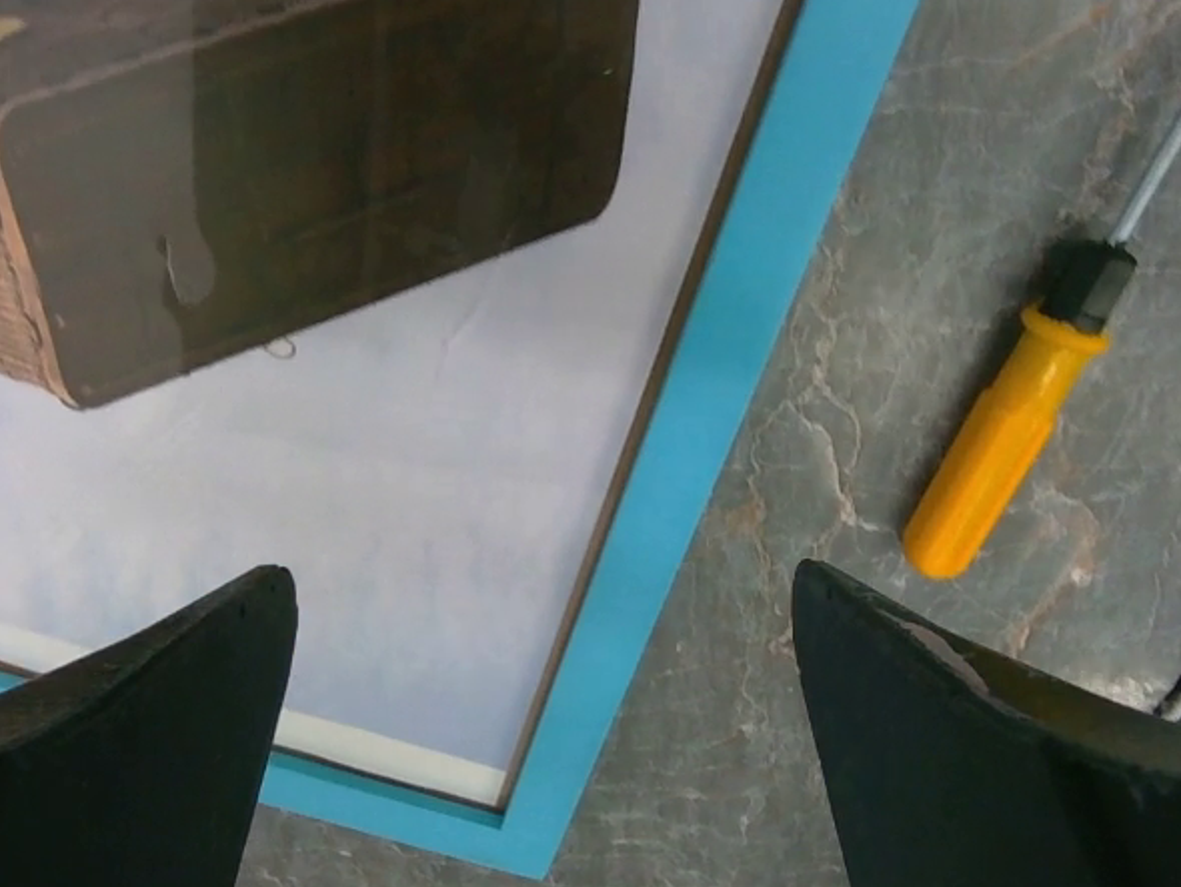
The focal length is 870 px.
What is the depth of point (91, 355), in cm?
22.8
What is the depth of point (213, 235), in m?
0.208
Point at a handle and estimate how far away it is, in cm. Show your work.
Position in the image: (993, 451)
Edges: (931, 575), (1066, 325)
Apparent size = √((1066 − 931)² + (575 − 325)²) = 284 px
Actual size ≈ 6.9 cm
Distance = focal length × actual size ÷ apparent size = 870 × 6.9 ÷ 284 = 21.1 cm
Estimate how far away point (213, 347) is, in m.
0.221
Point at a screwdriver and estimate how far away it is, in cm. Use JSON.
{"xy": [1063, 341], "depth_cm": 18.7}
